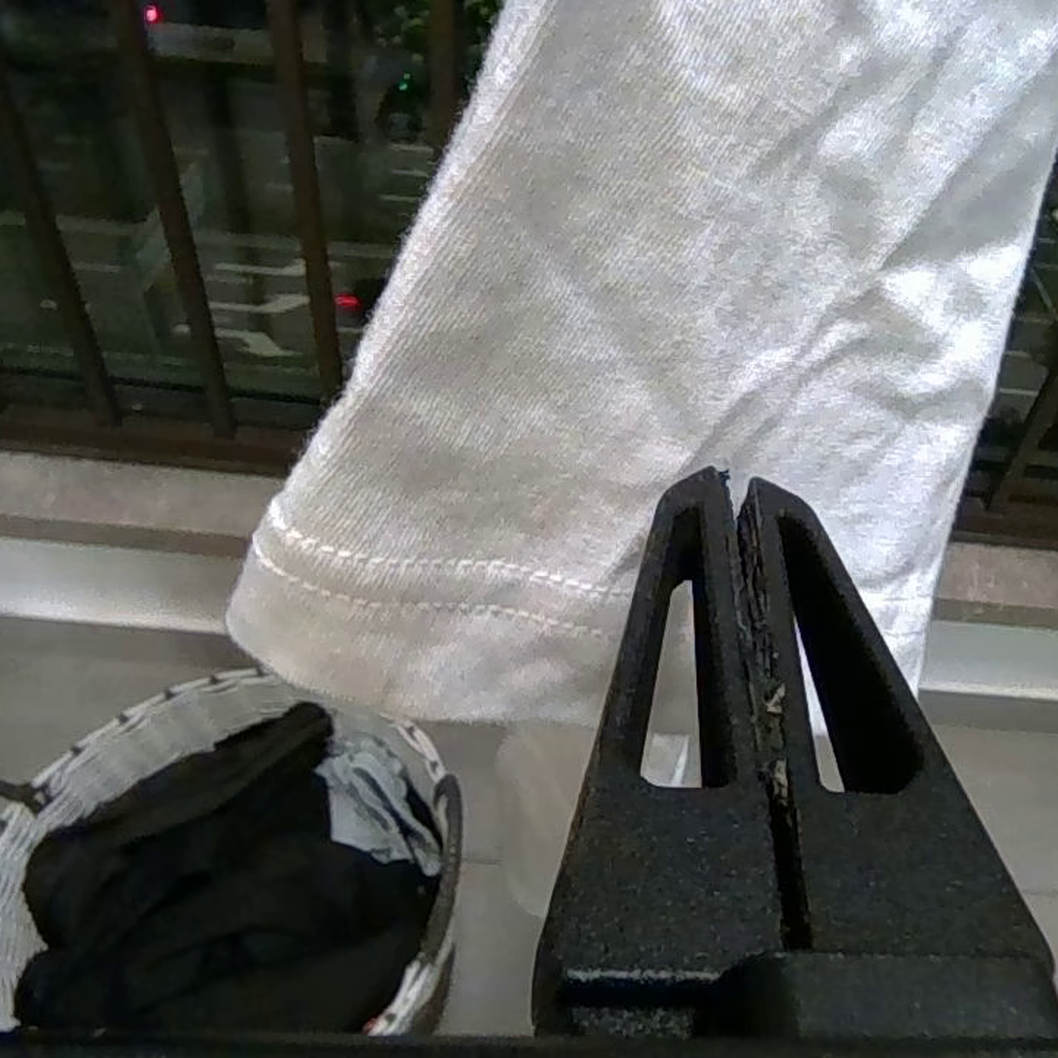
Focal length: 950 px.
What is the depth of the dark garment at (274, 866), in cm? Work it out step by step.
Real size ≈ 30.0 cm
Edge pixels: (28, 865), (417, 868)
Size in pixels = sqrt((417 - 28)^2 + (868 - 865)^2) = 389 px
Distance from the camera = focal length * real size / size in pixels = 950 * 30.0 / 389 = 73.3 cm
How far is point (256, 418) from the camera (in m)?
1.054
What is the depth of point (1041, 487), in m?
1.141
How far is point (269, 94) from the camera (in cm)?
80.9
